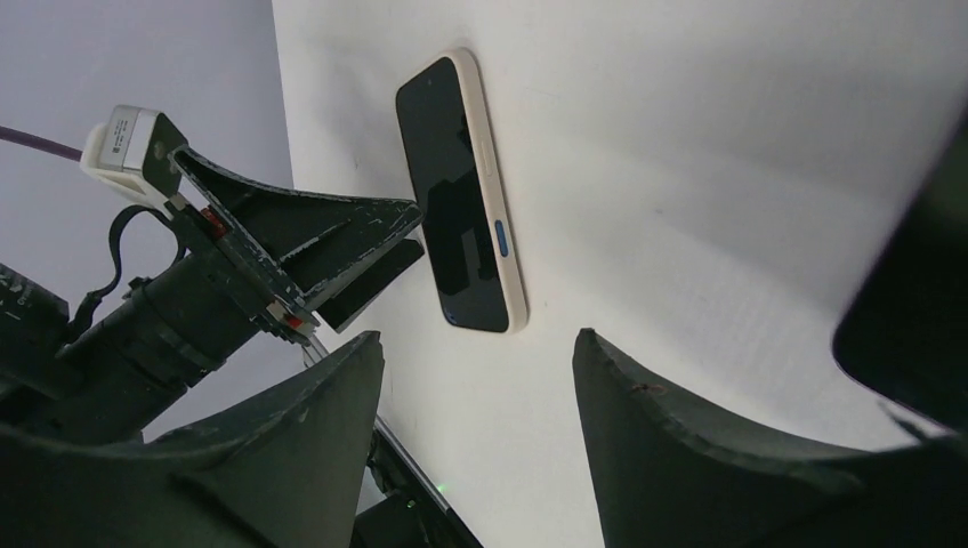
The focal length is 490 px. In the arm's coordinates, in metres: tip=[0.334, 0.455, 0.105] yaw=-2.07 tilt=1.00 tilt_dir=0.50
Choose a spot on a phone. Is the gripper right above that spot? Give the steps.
Phone: pixel (442, 111)
Going straight down, the gripper lands at: (650, 270)
Error right in the picture ≈ -0.130 m
Error up in the picture ≈ 0.053 m
Picture right, in the arm's axes = (cos(yaw), sin(yaw)) = (cos(-2.07), sin(-2.07)) = (-0.479, -0.878)
Picture up, in the arm's axes = (-sin(yaw), cos(yaw)) = (0.878, -0.479)
Move = error right · picture right + error up · picture up = -0.130 · (-0.479, -0.878) + 0.053 · (0.878, -0.479) = (0.109, 0.089) m
Target = tip + move = (0.334, 0.455) + (0.109, 0.089) = (0.443, 0.544) m
Length of the move = √(0.109² + 0.089²) = 0.141 m
Lined up (within 0.02 m)? 0.141 ≥ 0.02, so no
